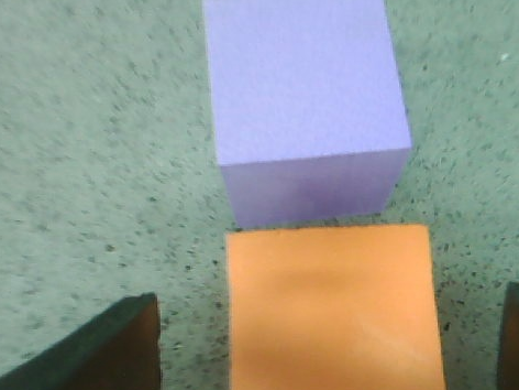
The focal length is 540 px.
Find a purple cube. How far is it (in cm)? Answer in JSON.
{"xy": [302, 100], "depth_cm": 17.0}
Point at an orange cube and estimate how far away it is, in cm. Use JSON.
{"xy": [333, 343], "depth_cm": 14.6}
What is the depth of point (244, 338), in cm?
14.5
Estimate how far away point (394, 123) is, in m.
0.169
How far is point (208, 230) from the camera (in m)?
0.215
